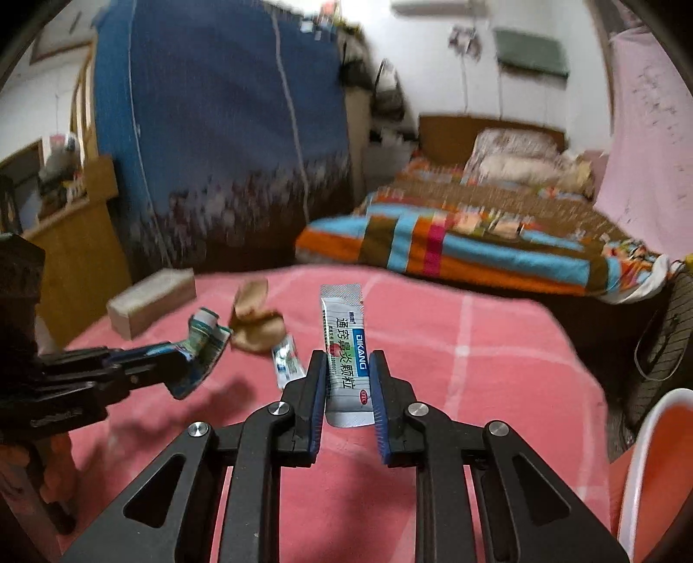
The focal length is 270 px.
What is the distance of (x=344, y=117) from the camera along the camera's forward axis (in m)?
1.628

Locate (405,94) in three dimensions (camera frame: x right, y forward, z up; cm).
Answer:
(58.4, 198.5, 185.1)

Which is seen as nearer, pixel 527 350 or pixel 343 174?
pixel 527 350

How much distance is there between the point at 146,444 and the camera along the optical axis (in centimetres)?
13.0

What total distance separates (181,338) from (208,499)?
0.238 meters

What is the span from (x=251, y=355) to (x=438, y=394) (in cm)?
15.3

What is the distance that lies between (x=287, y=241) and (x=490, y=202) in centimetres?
99.0

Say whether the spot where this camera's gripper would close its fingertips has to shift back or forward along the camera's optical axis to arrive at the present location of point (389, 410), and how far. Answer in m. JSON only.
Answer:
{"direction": "back", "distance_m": 0.050}

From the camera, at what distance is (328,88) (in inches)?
52.94

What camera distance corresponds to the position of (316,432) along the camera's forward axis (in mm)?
74

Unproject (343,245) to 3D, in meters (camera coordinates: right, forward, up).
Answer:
(0.000, 0.668, 0.110)

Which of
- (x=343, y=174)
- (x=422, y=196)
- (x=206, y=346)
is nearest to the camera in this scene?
(x=206, y=346)

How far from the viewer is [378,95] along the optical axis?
2.016 metres

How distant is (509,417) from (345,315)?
12.1 cm

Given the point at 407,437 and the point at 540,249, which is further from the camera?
the point at 540,249

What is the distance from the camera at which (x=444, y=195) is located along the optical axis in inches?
46.49

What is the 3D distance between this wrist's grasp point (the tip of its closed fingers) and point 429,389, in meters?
0.072

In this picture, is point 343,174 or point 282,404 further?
point 343,174

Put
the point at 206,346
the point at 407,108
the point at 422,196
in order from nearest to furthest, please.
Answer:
the point at 206,346 → the point at 422,196 → the point at 407,108

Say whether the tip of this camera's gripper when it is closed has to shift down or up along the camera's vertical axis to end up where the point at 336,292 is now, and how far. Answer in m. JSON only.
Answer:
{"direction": "up", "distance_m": 0.035}

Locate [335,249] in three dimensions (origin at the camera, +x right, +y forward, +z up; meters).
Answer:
(-0.020, 0.674, 0.102)

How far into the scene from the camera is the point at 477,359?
0.173 metres

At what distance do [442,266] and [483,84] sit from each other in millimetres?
2316

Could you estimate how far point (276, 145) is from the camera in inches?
41.67

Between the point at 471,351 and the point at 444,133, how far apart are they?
245.2cm

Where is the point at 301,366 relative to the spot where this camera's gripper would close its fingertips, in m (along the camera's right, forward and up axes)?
(-0.034, 0.070, -0.023)

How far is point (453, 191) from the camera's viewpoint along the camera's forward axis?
1261 millimetres
